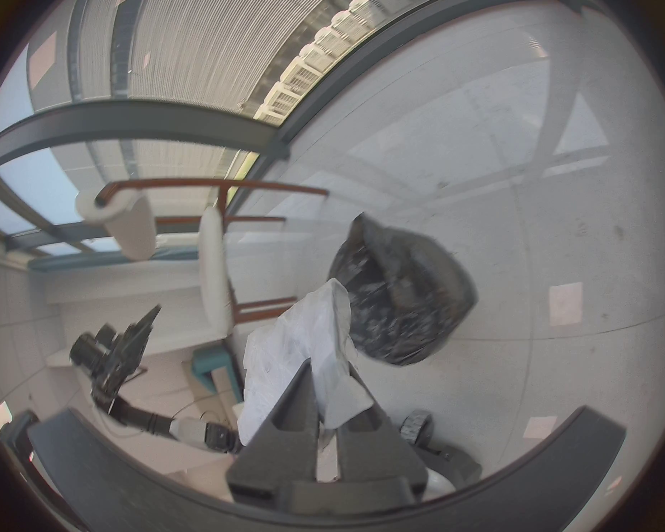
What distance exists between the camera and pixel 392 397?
55.7 cm

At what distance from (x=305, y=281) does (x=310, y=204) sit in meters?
0.339

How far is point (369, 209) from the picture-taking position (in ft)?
1.789

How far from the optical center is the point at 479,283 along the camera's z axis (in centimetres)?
36.2

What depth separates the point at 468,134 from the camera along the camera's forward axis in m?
0.314

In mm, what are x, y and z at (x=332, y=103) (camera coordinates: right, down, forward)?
(1, -651, 594)

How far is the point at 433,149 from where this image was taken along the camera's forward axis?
0.383 m

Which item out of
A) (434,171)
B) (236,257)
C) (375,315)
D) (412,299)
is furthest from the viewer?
(236,257)

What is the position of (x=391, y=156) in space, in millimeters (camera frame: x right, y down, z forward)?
(168, -311, 469)

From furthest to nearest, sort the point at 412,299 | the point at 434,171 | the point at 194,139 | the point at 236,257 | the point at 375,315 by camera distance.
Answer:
1. the point at 236,257
2. the point at 194,139
3. the point at 434,171
4. the point at 375,315
5. the point at 412,299

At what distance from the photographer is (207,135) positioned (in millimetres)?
551

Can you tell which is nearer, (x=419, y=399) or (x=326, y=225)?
(x=419, y=399)

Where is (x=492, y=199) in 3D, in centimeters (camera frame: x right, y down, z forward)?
(35.3, -14.5, 31.5)

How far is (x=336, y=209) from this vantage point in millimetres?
650

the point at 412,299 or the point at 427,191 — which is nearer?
the point at 412,299

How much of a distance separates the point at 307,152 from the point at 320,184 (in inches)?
7.37

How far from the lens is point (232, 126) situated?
0.616m

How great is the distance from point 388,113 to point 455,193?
315mm

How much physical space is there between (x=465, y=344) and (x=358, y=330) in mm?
310

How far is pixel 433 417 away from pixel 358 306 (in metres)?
0.508

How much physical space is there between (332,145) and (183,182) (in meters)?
0.514

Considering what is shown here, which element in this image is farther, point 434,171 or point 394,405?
point 394,405

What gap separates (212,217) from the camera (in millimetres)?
407
